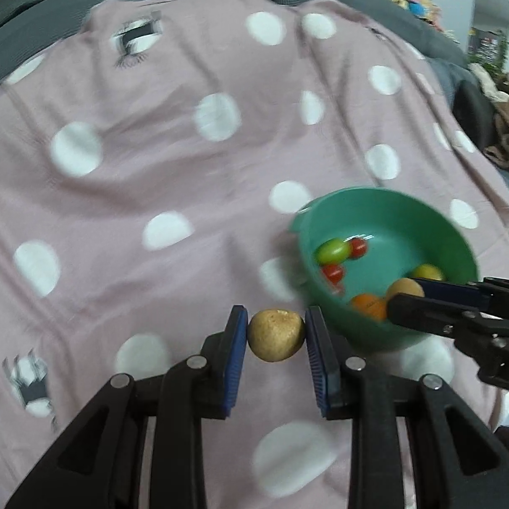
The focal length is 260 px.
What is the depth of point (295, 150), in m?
0.438
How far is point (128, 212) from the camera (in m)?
0.308
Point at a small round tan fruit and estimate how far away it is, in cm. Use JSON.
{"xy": [276, 339], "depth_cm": 10.8}
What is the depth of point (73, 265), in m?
0.250
